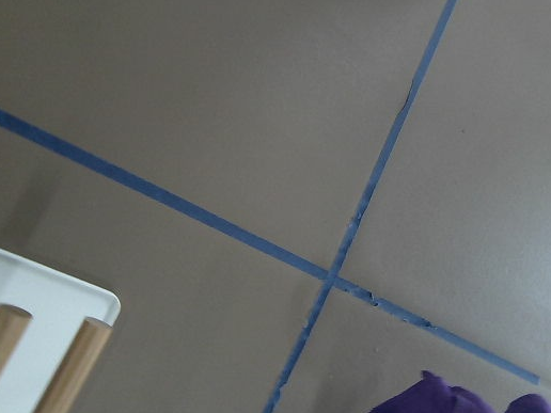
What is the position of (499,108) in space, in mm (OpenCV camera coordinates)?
(231, -101, 510)

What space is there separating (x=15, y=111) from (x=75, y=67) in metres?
0.048

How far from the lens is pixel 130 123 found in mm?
356

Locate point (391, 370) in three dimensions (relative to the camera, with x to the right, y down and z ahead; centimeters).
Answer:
(11.2, 15.9, 47.6)

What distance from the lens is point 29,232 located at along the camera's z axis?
1.094ft

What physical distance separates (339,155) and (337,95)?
51 mm

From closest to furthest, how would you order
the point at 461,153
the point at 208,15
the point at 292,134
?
1. the point at 208,15
2. the point at 292,134
3. the point at 461,153

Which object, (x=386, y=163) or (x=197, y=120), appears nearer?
(x=197, y=120)

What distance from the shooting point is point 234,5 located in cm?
38.2

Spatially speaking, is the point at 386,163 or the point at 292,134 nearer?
the point at 292,134

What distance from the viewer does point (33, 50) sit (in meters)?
0.326

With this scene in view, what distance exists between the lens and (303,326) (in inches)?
16.92

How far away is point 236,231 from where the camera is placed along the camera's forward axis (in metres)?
0.396

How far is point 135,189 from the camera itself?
360 millimetres

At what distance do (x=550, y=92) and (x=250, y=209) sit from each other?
0.374m

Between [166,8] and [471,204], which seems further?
[471,204]

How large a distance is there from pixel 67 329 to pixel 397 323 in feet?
0.960

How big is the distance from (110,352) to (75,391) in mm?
102

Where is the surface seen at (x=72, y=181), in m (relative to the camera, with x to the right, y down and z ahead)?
(-0.139, -0.017, 0.342)

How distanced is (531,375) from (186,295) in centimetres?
42.7

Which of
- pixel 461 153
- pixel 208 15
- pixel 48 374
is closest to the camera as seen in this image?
pixel 48 374

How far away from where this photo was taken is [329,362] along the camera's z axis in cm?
44.4

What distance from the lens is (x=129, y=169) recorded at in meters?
0.358
